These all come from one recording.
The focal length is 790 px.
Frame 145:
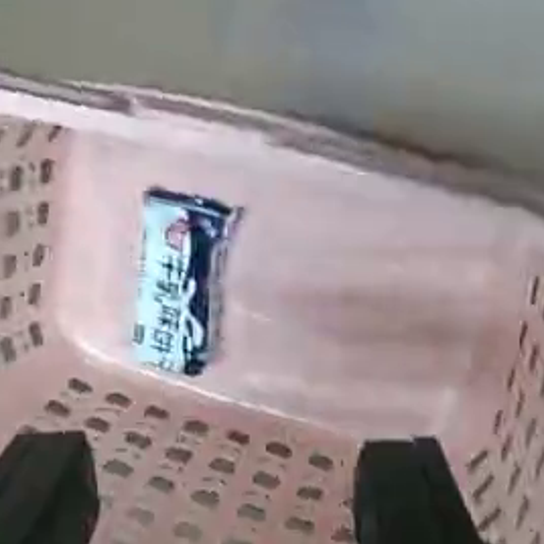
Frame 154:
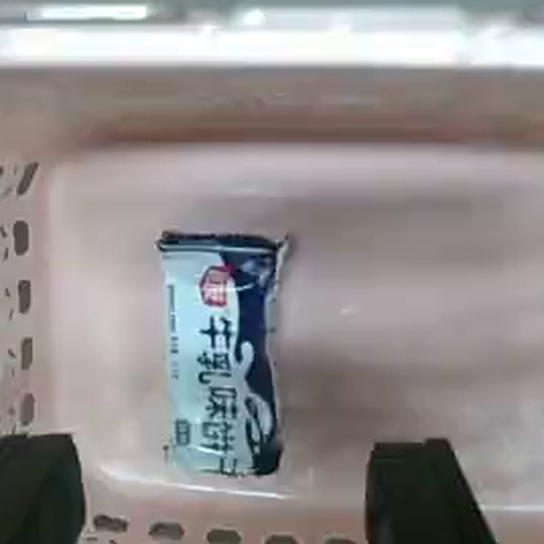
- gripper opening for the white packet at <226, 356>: 3.7 cm.
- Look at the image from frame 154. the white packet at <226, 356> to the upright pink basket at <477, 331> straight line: 9.5 cm.
